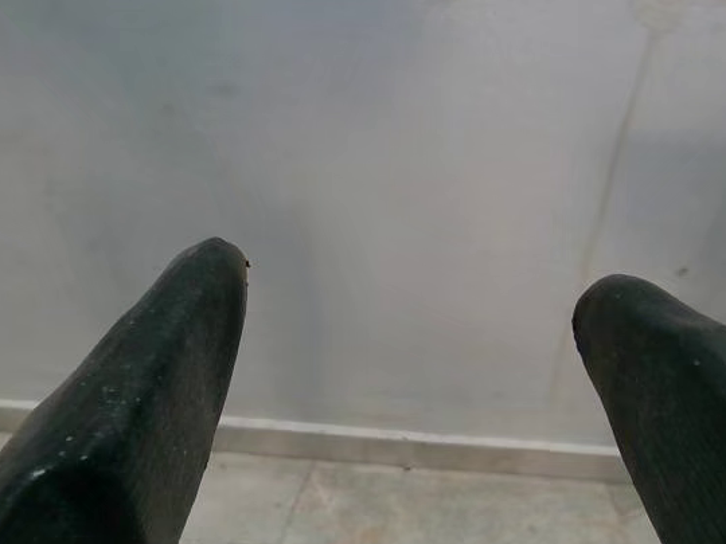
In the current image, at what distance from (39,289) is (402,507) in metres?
0.674

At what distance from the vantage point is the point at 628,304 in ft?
0.283

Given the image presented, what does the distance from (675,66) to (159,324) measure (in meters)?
0.661

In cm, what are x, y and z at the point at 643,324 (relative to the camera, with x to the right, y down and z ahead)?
(4.2, 0.8, 8.0)

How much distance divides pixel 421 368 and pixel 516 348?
149 millimetres

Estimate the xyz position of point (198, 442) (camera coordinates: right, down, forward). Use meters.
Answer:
(-0.023, 0.024, 0.076)

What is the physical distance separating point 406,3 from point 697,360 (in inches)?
22.68

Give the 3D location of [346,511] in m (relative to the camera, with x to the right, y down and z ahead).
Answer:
(-0.029, 0.398, 0.906)

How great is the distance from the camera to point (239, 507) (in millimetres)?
913

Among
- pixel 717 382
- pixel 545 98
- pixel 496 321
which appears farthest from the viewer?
pixel 496 321

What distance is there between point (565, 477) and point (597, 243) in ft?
1.532

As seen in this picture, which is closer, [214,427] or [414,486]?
[214,427]

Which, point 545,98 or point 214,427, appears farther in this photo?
point 545,98

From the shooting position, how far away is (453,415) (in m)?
0.903

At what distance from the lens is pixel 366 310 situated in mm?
798

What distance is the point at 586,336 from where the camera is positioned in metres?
0.098

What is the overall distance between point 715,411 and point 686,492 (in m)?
0.013

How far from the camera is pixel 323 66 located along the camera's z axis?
60.6 centimetres

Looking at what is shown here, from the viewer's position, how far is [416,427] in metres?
0.927

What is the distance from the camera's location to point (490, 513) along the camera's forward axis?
90.0 centimetres

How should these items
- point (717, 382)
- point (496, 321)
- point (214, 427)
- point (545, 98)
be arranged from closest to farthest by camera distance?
point (717, 382) → point (214, 427) → point (545, 98) → point (496, 321)

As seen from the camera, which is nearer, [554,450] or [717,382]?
[717,382]

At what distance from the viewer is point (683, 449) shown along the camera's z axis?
0.224 feet
